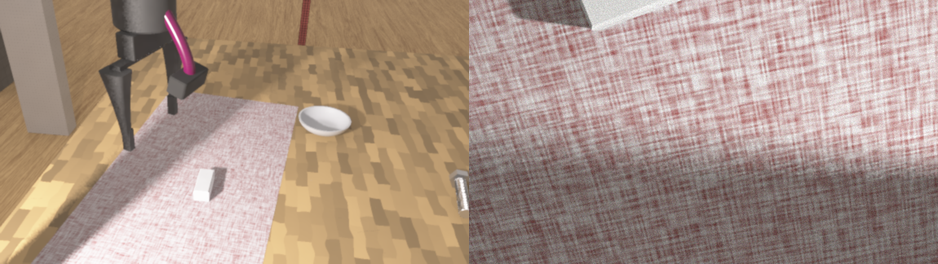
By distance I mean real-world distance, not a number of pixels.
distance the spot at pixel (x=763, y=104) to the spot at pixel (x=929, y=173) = 0.080 metres
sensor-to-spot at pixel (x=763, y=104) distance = 0.163 metres
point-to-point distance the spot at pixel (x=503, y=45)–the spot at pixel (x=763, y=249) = 0.141 metres
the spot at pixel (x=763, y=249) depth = 0.181 metres
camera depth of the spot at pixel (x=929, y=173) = 0.173 metres
